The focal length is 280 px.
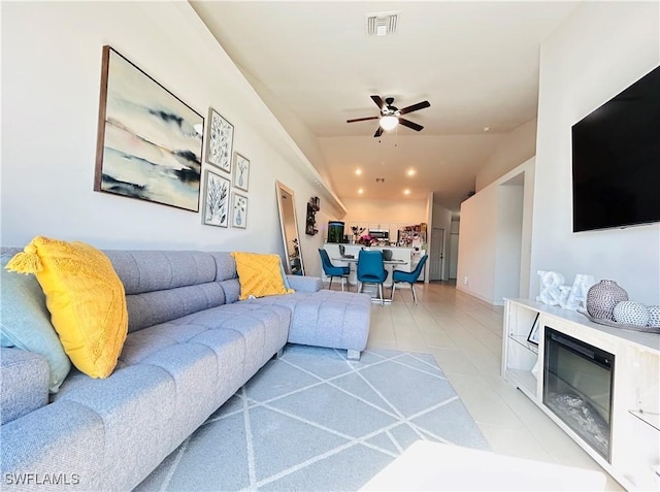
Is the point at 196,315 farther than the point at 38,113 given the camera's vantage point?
Yes

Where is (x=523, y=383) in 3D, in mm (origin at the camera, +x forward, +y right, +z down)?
(1876, 1281, 909)

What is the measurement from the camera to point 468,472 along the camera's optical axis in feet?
3.77

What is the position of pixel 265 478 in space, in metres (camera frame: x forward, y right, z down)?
(1.07, -0.24, 0.88)

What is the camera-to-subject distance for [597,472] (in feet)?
3.86

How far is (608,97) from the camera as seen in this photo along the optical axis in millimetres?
1917

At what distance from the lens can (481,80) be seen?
3.71 m

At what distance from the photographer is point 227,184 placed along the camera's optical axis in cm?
300

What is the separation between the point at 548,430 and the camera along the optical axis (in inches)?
58.1

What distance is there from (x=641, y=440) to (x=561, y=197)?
1.86 meters

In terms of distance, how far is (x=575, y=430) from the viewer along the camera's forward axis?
4.49ft

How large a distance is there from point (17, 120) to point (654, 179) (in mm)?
3120

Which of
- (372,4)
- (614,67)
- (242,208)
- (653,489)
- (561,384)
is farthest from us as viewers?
(242,208)

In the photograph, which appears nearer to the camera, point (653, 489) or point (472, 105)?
point (653, 489)

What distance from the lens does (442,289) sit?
7734mm

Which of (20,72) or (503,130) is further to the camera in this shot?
(503,130)

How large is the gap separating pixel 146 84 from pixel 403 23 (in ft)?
7.63

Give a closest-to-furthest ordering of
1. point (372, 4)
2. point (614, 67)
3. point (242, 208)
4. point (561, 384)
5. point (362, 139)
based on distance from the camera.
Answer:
point (561, 384) < point (614, 67) < point (372, 4) < point (242, 208) < point (362, 139)

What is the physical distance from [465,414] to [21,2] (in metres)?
2.99

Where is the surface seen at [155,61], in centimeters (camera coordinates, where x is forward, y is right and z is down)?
(202, -125, -132)

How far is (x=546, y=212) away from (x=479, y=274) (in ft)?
12.6

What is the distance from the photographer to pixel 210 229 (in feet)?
9.18

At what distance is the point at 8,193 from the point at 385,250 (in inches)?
219
